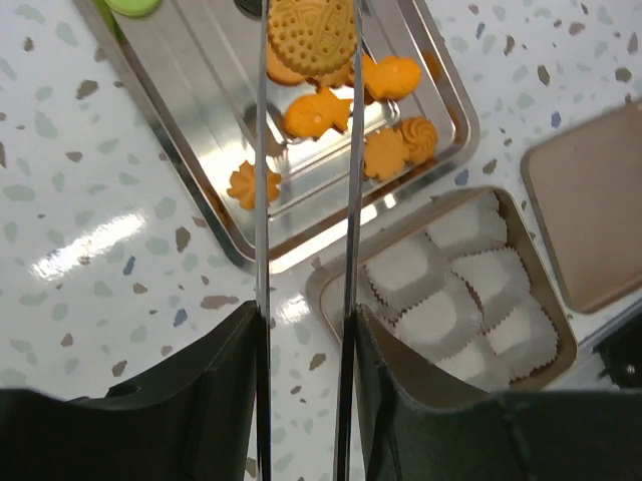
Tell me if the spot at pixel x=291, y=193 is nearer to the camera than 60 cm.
Yes

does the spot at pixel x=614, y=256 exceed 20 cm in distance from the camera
Yes

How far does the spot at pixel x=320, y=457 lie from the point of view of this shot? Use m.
Roughly 0.358 m

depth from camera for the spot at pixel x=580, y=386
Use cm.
Roughly 41.7 cm

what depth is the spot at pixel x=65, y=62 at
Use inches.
Roughly 11.5 in

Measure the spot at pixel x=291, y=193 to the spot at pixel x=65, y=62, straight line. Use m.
Roughly 0.197 m

